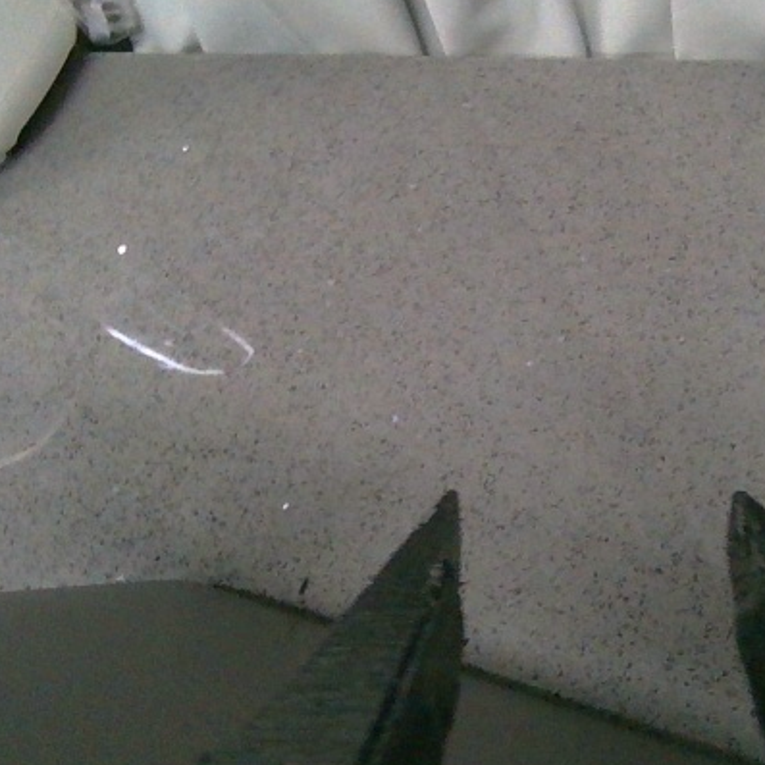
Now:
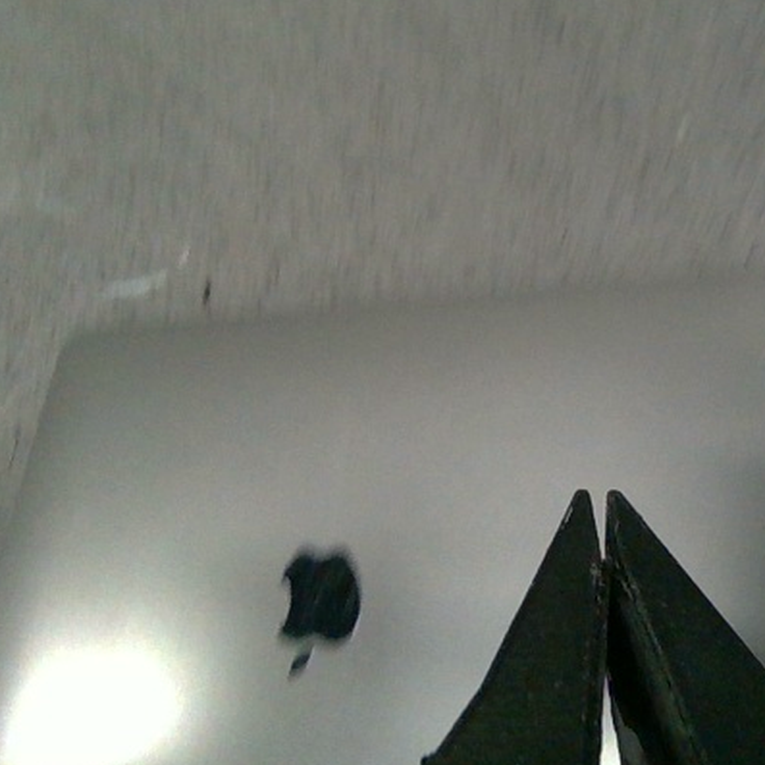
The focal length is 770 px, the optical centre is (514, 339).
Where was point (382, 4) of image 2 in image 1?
[507, 441]
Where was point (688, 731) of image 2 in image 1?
on the gripper
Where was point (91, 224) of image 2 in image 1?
[212, 536]
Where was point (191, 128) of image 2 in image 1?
[320, 481]
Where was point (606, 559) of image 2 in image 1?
on the gripper
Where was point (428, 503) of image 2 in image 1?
out of view
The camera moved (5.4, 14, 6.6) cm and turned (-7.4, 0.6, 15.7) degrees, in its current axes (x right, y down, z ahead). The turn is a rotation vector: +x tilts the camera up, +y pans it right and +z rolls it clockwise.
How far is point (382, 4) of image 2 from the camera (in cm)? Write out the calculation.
Same point in image 1: (507, 441)
Lens distortion: small
Corrected for the turn = (507, 441) rotated by (7.4, -0.6, -15.7) degrees = (513, 341)
Disparity in y = 341 - 4 = 337 px
Pixels from centre = 341 - 339 = 2 px
Depth = (focal length · move down - pixels from centre · move ahead) / disparity = (770 · 14 - 2 · 6.6) / 337 = (10780 - 13.2) / 337 = 10766.8 / 337 = 31.9 cm
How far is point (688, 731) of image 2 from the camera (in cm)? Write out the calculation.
Same point in image 1: it moves with the camera, so can't triangulate
Depth by eye ≈ 6.5 cm
